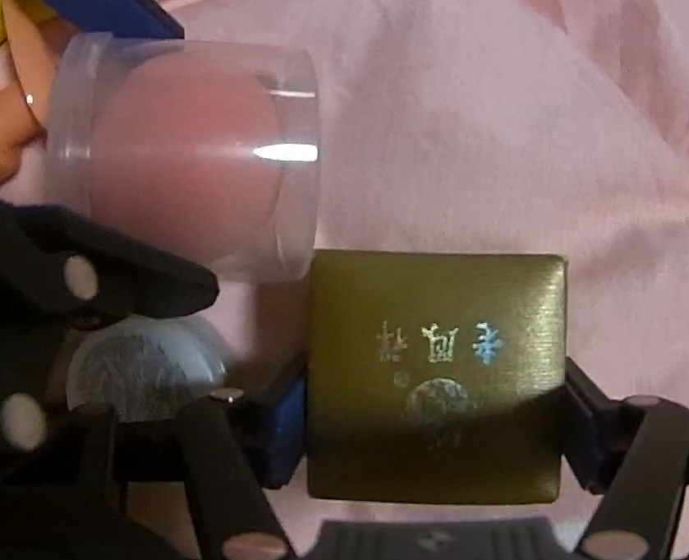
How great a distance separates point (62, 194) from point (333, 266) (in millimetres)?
58

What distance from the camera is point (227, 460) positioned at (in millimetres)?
82

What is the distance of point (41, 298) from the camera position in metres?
0.081

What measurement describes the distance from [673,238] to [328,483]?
0.135 metres

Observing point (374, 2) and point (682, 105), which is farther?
point (682, 105)

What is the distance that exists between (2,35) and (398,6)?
0.117 metres

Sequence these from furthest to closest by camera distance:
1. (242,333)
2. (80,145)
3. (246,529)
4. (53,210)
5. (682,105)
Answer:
(682,105)
(242,333)
(80,145)
(53,210)
(246,529)

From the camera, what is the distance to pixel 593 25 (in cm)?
18.8

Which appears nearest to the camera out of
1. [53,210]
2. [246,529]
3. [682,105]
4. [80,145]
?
[246,529]

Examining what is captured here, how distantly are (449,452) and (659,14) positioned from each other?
0.569 ft

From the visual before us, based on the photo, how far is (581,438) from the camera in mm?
103

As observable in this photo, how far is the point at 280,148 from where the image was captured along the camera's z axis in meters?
0.125

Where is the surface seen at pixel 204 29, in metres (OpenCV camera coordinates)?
(-0.040, -0.067, 0.158)

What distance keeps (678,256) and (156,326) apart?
0.506 ft

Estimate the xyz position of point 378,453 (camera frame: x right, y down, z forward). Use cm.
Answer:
(0.6, 3.5, 12.1)

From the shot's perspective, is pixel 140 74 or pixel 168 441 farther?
pixel 140 74

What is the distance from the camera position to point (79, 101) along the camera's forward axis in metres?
0.116

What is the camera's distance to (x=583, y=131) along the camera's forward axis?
17.9 cm

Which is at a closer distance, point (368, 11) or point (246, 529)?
point (246, 529)

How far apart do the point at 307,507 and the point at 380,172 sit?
91 mm

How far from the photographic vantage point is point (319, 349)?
12.3 centimetres

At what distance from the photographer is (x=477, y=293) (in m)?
0.118

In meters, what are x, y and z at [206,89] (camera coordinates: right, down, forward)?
(-0.030, -0.039, 0.123)
